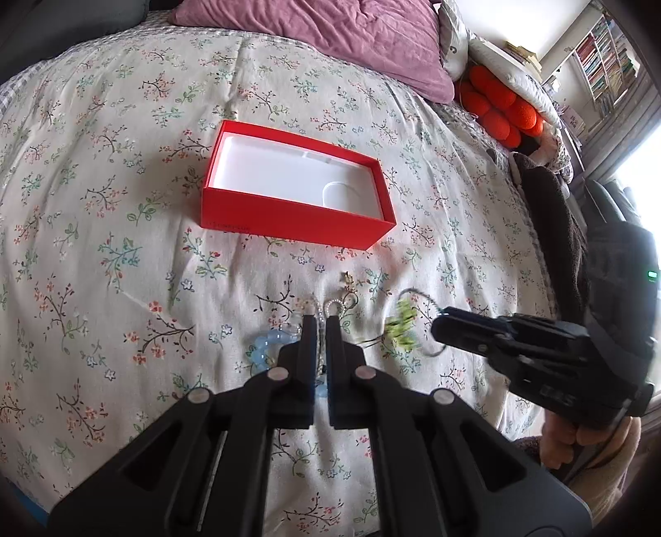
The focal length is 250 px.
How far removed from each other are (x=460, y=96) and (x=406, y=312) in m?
0.912

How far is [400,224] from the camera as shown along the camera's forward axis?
1.052 feet

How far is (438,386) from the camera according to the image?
23.4 cm

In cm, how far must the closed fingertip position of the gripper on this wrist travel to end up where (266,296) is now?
9.3

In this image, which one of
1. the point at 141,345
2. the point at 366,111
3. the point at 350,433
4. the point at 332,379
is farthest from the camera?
the point at 366,111

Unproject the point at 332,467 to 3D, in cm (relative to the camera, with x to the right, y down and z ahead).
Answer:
(1.1, 17.3, 16.0)

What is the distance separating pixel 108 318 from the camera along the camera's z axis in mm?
144

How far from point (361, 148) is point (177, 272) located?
29.7 cm

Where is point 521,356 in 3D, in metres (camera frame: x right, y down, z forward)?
(0.106, 0.050, 0.094)

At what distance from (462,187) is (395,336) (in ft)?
1.207

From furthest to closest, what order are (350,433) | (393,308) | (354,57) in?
1. (354,57)
2. (393,308)
3. (350,433)

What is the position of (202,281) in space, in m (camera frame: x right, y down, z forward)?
(-0.095, 0.018, 0.192)

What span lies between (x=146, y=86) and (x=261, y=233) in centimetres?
29.7

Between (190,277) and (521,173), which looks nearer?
(190,277)

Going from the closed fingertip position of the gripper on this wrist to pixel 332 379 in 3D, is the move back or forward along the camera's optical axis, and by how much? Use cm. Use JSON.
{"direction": "back", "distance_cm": 5.4}

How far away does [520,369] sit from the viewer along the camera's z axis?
0.087m

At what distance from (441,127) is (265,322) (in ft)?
1.771

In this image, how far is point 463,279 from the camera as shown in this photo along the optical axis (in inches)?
12.89

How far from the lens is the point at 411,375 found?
0.229 metres

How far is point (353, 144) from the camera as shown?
34.5 cm

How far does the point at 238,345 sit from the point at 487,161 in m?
0.645

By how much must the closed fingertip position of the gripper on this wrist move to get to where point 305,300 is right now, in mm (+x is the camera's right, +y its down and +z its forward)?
(-12, 1, 94)

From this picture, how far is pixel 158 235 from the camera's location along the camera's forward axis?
0.189 metres

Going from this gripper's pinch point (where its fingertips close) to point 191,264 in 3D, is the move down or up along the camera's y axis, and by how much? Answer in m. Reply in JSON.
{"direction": "up", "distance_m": 0.031}

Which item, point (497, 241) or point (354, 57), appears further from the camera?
point (354, 57)

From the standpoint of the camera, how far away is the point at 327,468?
15.8 cm

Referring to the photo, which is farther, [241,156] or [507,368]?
[241,156]
